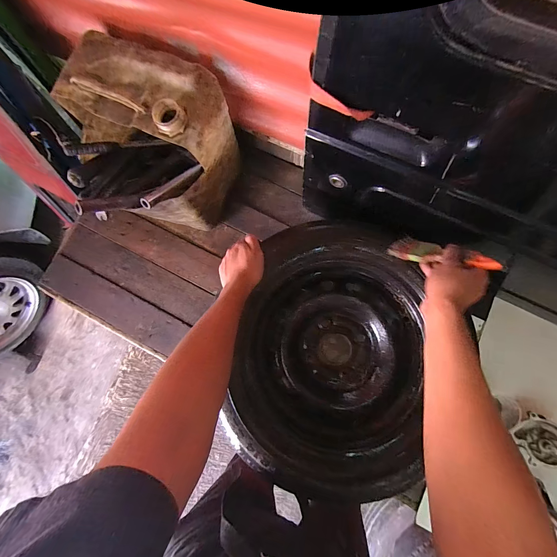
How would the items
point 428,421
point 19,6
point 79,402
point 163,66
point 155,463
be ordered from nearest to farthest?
1. point 155,463
2. point 428,421
3. point 163,66
4. point 19,6
5. point 79,402

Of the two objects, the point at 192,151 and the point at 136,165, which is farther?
the point at 136,165

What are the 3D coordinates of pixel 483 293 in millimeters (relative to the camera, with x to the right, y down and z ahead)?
(305, 22, 419)

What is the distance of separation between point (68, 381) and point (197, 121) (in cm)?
152.6

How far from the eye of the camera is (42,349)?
57.13 inches

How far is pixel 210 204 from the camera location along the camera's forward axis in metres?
0.700

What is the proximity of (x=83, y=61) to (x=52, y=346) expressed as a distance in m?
1.471

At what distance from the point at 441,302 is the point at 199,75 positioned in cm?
54.7

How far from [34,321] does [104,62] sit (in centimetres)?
144.7

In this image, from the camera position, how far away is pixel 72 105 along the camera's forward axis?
55.7 cm

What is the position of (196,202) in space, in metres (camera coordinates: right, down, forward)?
(-0.180, -0.168, 0.620)

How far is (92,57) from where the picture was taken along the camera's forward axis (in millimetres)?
511

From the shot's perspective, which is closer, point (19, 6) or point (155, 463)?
point (155, 463)

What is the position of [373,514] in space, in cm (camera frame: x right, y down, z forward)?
(37.1, 92.4, 110.1)

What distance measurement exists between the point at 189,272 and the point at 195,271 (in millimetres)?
16

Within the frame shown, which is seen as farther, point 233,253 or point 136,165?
point 136,165

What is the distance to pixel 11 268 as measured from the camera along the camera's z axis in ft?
4.027

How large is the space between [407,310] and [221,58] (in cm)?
60.4

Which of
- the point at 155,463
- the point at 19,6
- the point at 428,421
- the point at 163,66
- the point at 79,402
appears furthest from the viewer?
the point at 79,402

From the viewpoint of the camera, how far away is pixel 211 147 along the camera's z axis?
0.567m

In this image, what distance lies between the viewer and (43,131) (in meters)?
0.674

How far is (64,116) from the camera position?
737 millimetres

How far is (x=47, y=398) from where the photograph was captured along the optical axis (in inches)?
55.82
